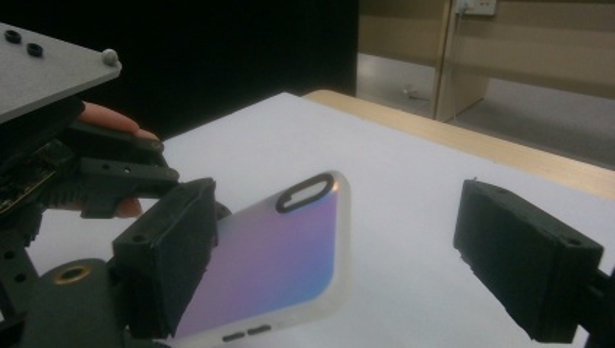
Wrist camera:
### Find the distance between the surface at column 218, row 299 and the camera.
13.1 cm

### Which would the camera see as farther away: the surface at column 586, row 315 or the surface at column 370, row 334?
the surface at column 370, row 334

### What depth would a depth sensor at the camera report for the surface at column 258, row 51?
128.4 cm

